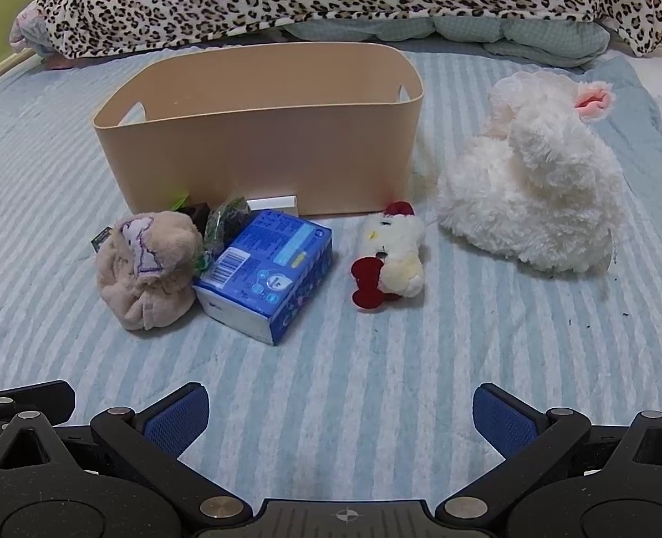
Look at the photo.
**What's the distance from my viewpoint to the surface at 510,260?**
32.8 cm

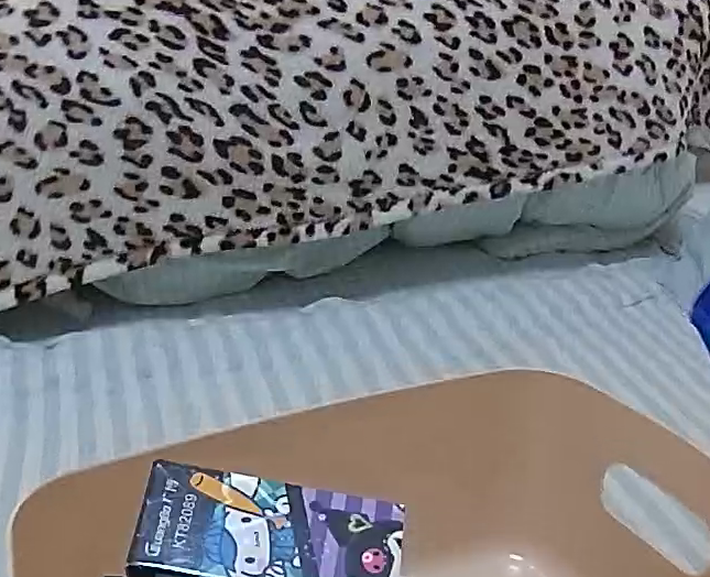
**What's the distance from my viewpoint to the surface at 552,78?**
75.5 cm

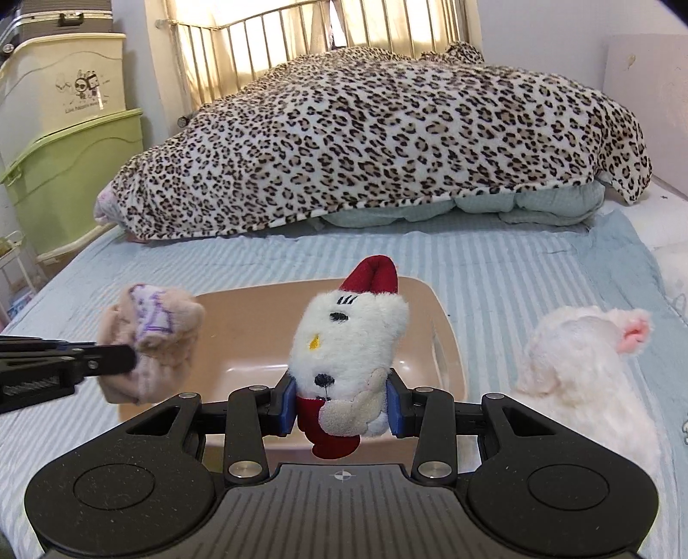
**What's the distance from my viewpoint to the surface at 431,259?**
56.4 cm

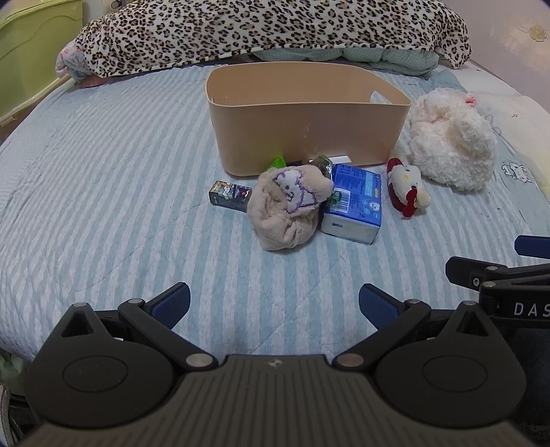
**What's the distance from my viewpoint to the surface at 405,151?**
40.3 cm

